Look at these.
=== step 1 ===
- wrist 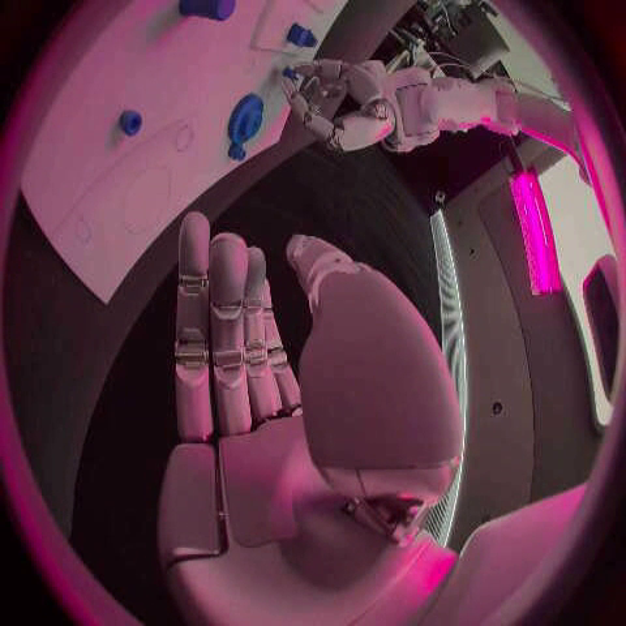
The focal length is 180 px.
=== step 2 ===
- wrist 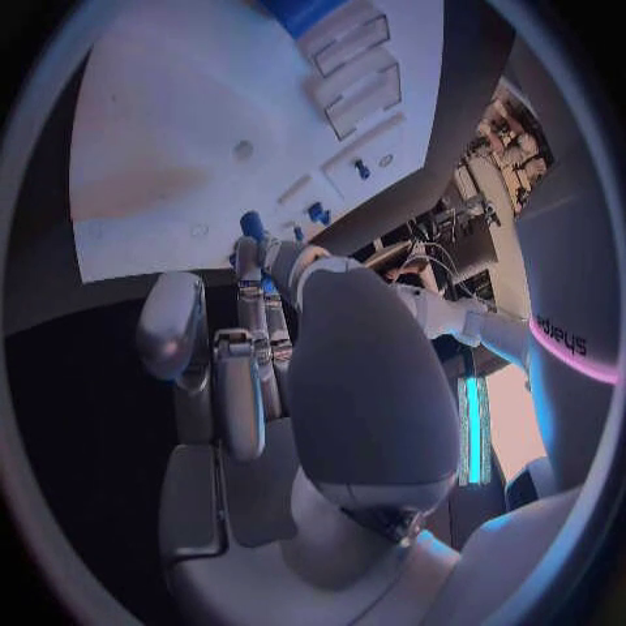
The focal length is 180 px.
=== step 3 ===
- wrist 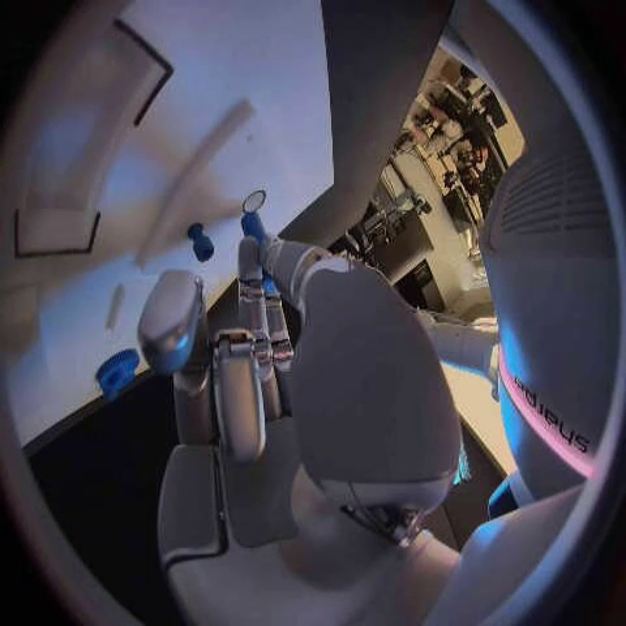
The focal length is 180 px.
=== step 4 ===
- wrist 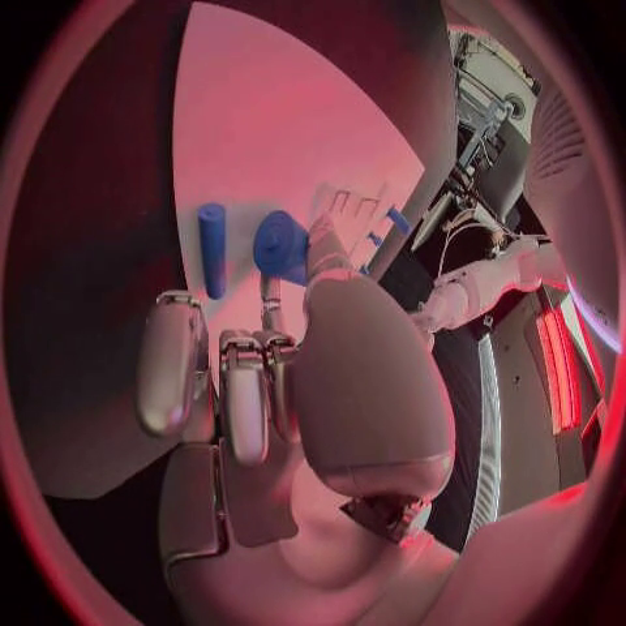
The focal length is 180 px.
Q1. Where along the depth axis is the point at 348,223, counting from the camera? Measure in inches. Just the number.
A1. 6.3

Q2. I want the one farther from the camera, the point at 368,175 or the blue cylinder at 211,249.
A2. point at 368,175

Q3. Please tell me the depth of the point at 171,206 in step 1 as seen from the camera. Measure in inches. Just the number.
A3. 6.2

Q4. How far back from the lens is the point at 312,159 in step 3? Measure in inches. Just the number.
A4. 5.4

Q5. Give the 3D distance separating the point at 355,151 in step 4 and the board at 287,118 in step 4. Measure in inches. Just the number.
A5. 3.0

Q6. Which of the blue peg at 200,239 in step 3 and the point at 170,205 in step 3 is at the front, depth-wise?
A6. point at 170,205 in step 3

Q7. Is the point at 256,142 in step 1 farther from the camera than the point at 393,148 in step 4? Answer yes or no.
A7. yes

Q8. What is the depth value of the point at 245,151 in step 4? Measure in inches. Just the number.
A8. 2.9

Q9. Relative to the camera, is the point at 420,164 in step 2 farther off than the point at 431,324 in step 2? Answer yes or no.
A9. no

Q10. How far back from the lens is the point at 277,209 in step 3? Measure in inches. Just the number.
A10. 6.6

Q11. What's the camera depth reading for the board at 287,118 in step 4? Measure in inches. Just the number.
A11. 2.9

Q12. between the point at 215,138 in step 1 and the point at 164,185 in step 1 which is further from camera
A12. point at 215,138 in step 1

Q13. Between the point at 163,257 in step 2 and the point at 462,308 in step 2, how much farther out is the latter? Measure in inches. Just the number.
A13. 7.5

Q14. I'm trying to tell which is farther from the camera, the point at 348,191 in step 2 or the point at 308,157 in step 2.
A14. point at 348,191 in step 2

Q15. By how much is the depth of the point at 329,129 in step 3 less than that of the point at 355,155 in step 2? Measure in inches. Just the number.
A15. 2.3

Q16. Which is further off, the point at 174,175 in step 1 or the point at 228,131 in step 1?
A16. point at 228,131 in step 1

